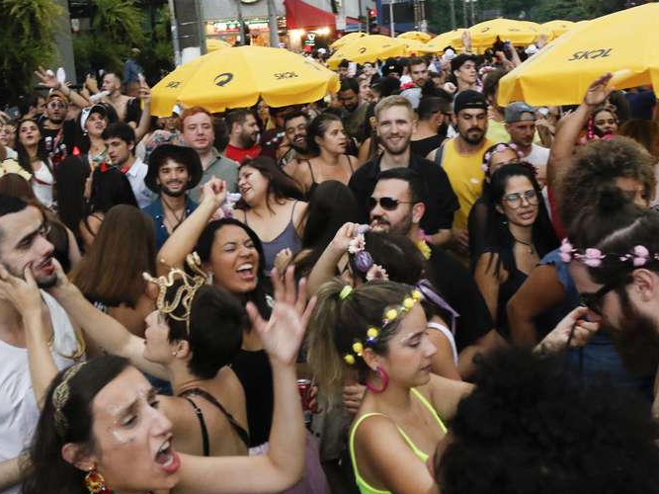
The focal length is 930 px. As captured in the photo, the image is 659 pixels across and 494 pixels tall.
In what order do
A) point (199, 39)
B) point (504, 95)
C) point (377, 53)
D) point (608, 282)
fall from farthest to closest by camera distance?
point (377, 53) → point (199, 39) → point (504, 95) → point (608, 282)

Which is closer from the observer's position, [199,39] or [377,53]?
[199,39]

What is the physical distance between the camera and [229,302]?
12.1 feet

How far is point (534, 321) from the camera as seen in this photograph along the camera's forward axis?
4640 millimetres

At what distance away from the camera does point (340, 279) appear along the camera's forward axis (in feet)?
13.1

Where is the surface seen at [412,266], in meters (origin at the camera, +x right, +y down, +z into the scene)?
(0.39, 0.09, 4.42)

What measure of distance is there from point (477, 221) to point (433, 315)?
5.45 feet

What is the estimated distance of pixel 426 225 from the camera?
694 cm

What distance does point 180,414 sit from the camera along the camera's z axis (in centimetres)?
331

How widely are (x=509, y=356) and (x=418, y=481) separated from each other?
0.79m

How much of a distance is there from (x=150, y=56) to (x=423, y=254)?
30.8m

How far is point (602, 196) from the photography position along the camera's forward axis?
3403mm

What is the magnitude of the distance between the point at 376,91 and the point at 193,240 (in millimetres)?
8520

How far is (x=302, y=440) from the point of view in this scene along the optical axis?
3151 millimetres

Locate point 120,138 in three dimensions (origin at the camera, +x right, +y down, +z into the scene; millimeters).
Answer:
(-1904, -983, 8405)

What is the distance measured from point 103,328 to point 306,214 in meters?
2.55

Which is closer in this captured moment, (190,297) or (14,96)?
(190,297)

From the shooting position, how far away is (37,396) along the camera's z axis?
3386 millimetres

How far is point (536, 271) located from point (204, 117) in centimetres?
419

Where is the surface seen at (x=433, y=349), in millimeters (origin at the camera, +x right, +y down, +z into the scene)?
(383, 378, 3437)

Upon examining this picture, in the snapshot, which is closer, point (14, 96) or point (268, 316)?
point (268, 316)

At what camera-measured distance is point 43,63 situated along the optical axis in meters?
21.9

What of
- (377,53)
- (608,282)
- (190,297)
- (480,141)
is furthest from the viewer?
(377,53)
